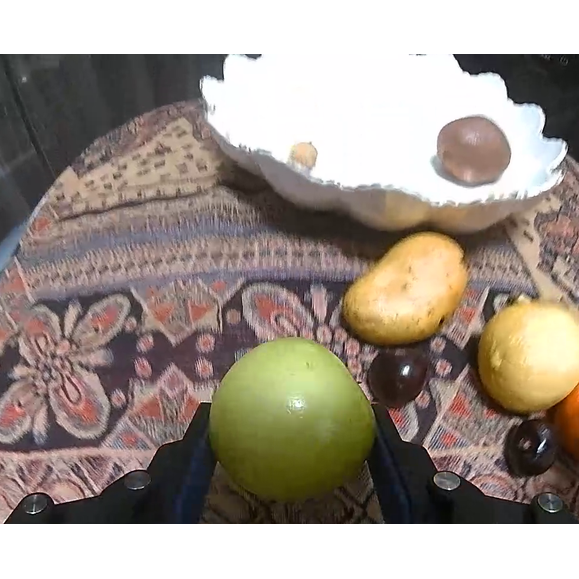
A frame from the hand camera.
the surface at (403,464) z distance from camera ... 8 centimetres
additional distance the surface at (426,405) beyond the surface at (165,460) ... 8 centimetres
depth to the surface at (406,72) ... 32 centimetres
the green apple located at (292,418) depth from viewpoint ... 9 centimetres
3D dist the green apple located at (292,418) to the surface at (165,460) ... 3 centimetres
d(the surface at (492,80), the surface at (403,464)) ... 36 centimetres
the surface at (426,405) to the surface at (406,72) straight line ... 33 centimetres
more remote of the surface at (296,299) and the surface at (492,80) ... the surface at (492,80)
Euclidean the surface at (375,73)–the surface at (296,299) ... 28 centimetres
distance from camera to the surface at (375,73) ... 33 centimetres
